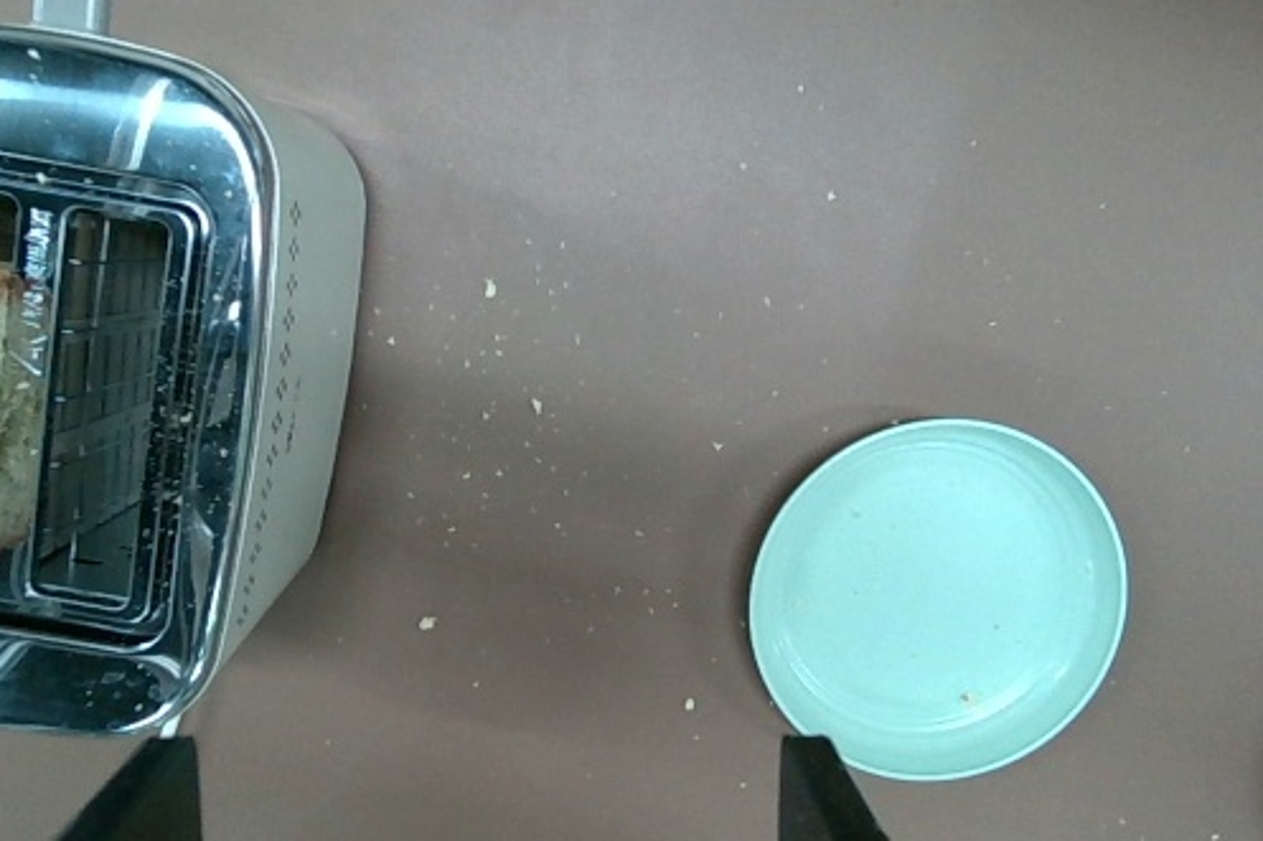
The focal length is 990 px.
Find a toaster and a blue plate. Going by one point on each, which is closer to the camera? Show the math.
Toaster: at (176, 219), depth: about 32.9 cm
Blue plate: at (938, 590), depth: about 53.0 cm
Depths: 32.9 < 53.0
Closer: toaster
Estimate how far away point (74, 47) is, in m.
0.322
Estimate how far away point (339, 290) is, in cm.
45.7
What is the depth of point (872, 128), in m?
0.501
